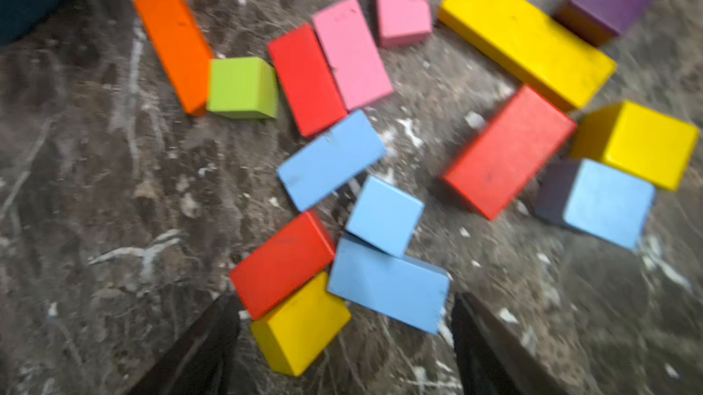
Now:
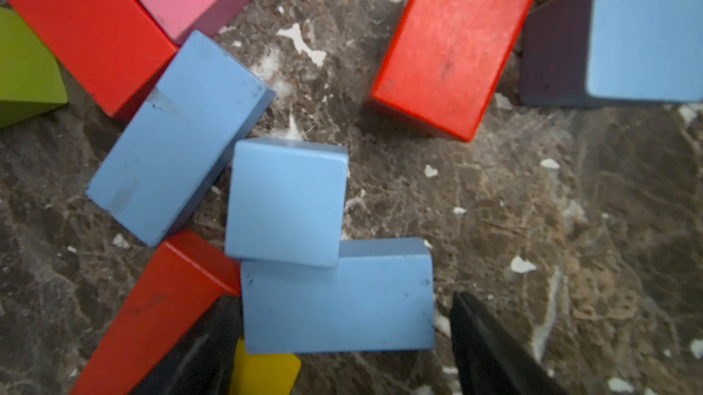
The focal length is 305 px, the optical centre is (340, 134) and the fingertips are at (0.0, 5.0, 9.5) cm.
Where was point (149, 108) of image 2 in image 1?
[323, 139]
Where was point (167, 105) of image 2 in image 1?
[333, 140]
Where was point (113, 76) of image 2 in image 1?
[310, 117]
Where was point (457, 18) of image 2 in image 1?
[501, 155]
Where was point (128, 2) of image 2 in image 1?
[331, 84]
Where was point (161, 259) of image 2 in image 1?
[301, 220]
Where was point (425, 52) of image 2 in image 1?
[479, 165]
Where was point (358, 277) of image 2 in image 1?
[403, 273]
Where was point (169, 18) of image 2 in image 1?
[348, 98]
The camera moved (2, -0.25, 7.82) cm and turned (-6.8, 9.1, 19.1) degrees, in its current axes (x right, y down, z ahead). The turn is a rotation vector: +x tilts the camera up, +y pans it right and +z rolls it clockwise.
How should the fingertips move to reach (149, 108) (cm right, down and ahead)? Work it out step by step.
Match in image 1: (323, 139)
Lens distortion: small
Corrected for the turn = (323, 139) rotated by (6.8, -9.1, -19.1) degrees = (271, 117)
Disparity in x = 271 - 149 = 122 px
Pixels from centre = 271 - 340 = -69 px
Depth = (focal length * move right - pixels from centre * move ahead) / disparity = (305 * 2 - (-69) * 7.82) / 122 = (610 - (-539.58)) / 122 = 1149.58 / 122 = 9.4 cm
Right of the camera = (x - centre x) * depth / focal length = (149 - 340) * 9.4 / 305 = -5.9 cm
Down from the camera = (y - centre y) * depth / focal length = (108 - 134) * 9.4 / 305 = -0.8 cm
Offset = (right, down, depth) - fingertips = (-5.9, -0.8, 9.4) - (0.0, 5.0, 9.5) = (-5.9, -5.8, -0.1) cm
Between the fingers? no
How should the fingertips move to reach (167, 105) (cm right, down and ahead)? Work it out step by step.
Match in image 1: (333, 140)
Lens distortion: small
Corrected for the turn = (333, 140) rotated by (6.8, -9.1, -19.1) degrees = (281, 114)
Disparity in x = 281 - 167 = 114 px
Pixels from centre = 281 - 340 = -59 px
Depth = (focal length * move right - pixels from centre * move ahead) / disparity = (305 * 2 - (-59) * 7.82) / 114 = (610 - (-461.38)) / 114 = 1071.38 / 114 = 9.4 cm
Right of the camera = (x - centre x) * depth / focal length = (167 - 340) * 9.4 / 305 = -5.3 cm
Down from the camera = (y - centre y) * depth / focal length = (105 - 134) * 9.4 / 305 = -0.9 cm
Offset = (right, down, depth) - fingertips = (-5.3, -0.9, 9.4) - (0.0, 5.0, 9.5) = (-5.3, -5.9, -0.1) cm
Between the fingers? no
